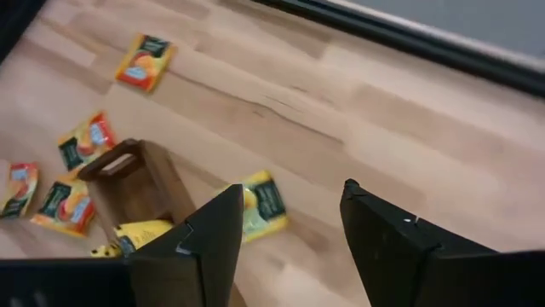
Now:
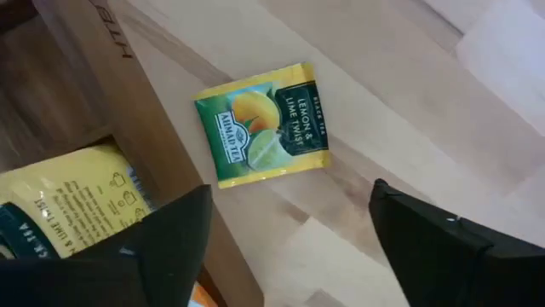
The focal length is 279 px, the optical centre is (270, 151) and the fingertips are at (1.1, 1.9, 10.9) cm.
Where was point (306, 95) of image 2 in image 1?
[269, 187]
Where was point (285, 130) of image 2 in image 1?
[261, 207]
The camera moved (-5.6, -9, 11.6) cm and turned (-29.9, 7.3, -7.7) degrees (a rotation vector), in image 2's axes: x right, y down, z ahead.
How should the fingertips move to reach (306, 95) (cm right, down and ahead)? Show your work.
In image 1: (269, 187)
Lens distortion: small
Without the rotation = (269, 187) rotated by (29.9, -7.3, 7.7) degrees = (236, 32)
Disparity in x = 236 - 306 = -70 px
Pixels from centre = 236 - 270 = -34 px
Depth = (focal length * move right - pixels from centre * move ahead) / disparity = (279 * (-5.6) - (-34) * 11.6) / (-70) = (-1562.4 - (-394.4)) / (-70) = -1168 / (-70) = 16.7 cm
Right of the camera = (x - centre x) * depth / focal length = (306 - 270) * 16.7 / 279 = 2.2 cm
Down from the camera = (y - centre y) * depth / focal length = (95 - 151) * 16.7 / 279 = -3.4 cm
From the fingertips = (right, down, depth) - fingertips = (2.2, -3.4, 16.7) - (1.1, 1.9, 10.9) = (1.1, -5.3, 5.8) cm
Between the fingers? no
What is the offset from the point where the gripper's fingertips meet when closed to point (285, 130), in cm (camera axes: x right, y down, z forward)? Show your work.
In image 1: (261, 207)
Lens distortion: small
Without the rotation = (261, 207) rotated by (29.9, -7.3, 7.7) degrees = (226, 53)
Disparity in y = 53 - 130 = -77 px
Pixels from centre = 53 - 151 = -98 px
Depth = (focal length * move down - pixels from centre * move ahead) / disparity = (279 * (-9) - (-98) * 11.6) / (-77) = (-2511 - (-1136.8)) / (-77) = -1374.2 / (-77) = 17.8 cm
Right of the camera = (x - centre x) * depth / focal length = (285 - 270) * 17.8 / 279 = 1.0 cm
Down from the camera = (y - centre y) * depth / focal length = (130 - 151) * 17.8 / 279 = -1.3 cm
From the fingertips = (right, down, depth) - fingertips = (1.0, -1.3, 17.8) - (1.1, 1.9, 10.9) = (-0.1, -3.2, 6.9) cm
Between the fingers? no
